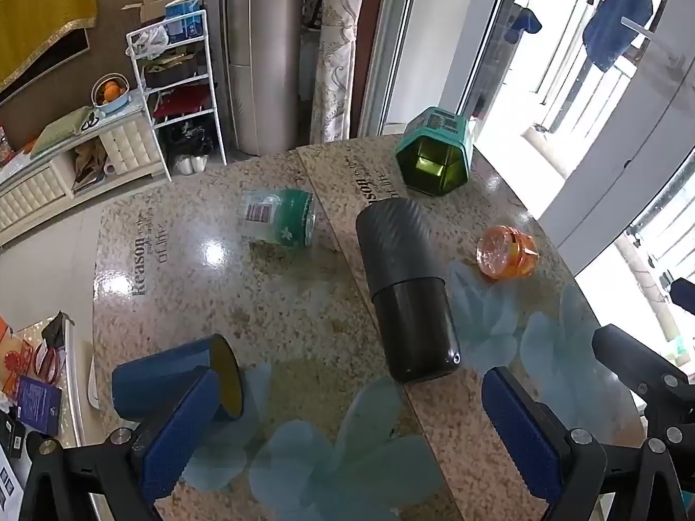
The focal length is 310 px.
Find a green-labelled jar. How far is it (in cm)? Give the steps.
Pixel: (281, 216)
Edge pixels: (275, 246), (279, 188)
Span in the image = √((279 − 275)² + (246 − 188)²) = 58 px
Real span ≈ 6.2 cm
Depth = focal length × real span ÷ span in the image = 310 × 6.2 ÷ 58 = 33.1 cm
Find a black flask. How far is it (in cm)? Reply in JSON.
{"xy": [403, 287], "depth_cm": 27.7}
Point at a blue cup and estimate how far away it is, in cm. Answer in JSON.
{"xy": [157, 380], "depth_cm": 20.8}
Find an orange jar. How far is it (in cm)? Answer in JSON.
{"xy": [508, 252], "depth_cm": 32.5}
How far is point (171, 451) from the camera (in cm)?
7.0
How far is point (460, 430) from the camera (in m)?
0.28
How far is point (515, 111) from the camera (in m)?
1.82
